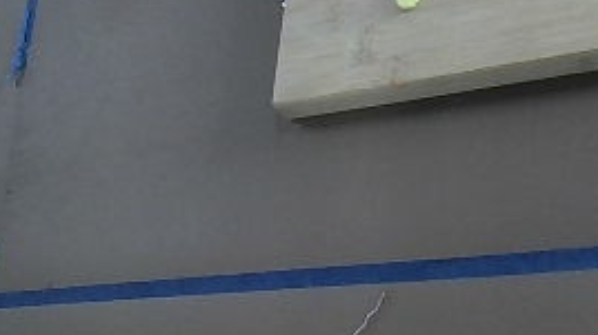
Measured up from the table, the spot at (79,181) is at 0.0 centimetres.
